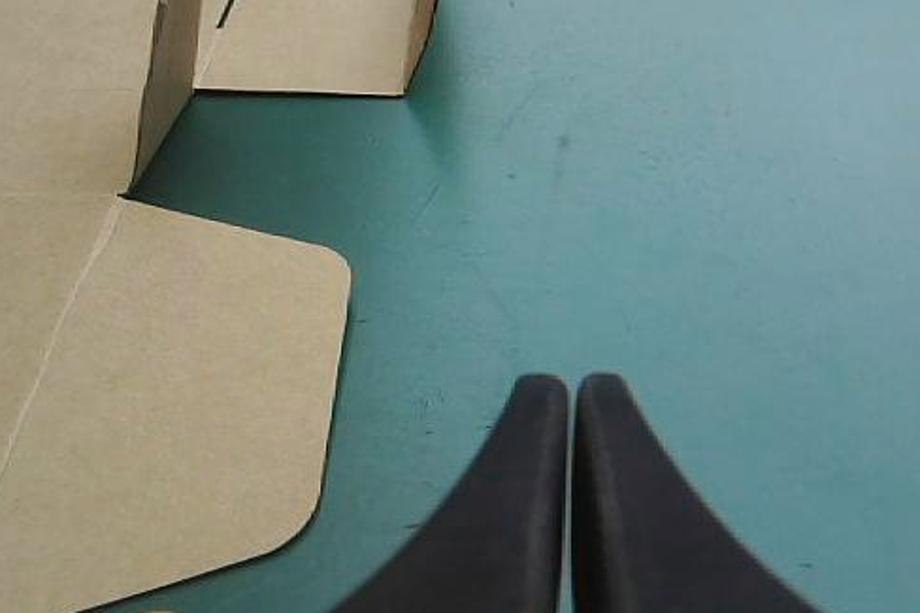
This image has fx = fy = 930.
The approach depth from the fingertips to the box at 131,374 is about 7.1 inches.
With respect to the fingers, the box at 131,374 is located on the left.
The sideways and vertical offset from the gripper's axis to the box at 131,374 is 5.9 inches left and 4.0 inches down.
